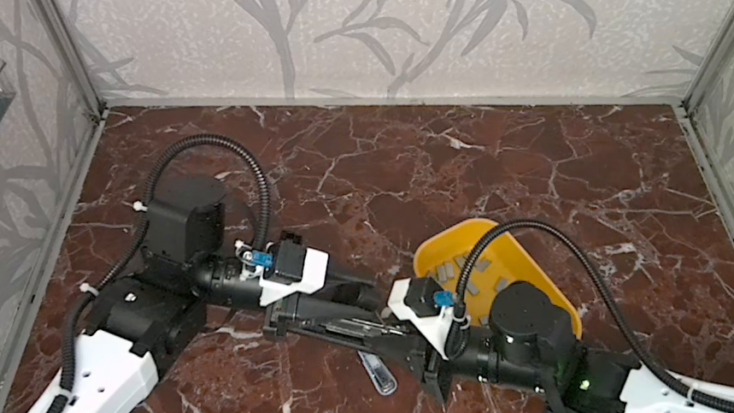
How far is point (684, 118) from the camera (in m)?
1.256
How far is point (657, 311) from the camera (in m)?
0.964
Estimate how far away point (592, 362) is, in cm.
61.8
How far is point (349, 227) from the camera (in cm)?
106.2
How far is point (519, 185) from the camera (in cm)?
111.8
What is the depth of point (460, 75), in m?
1.241
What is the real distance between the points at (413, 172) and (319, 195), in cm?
17.6
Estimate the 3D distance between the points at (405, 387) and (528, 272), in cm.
24.9
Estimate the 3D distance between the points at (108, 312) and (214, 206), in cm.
12.5
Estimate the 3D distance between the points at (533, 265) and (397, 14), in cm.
49.6
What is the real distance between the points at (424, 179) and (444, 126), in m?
0.132
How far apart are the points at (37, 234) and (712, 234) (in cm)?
114.9
